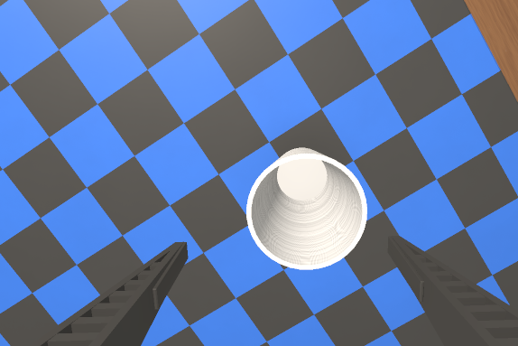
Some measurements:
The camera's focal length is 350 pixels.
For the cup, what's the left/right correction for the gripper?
Right: 17mm
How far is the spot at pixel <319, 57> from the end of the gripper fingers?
202mm
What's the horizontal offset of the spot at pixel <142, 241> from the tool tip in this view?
Left: 138mm
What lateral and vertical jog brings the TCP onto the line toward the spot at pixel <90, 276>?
Left: 191mm, then down: 111mm
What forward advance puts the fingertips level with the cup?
143mm
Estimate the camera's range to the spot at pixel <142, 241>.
337mm
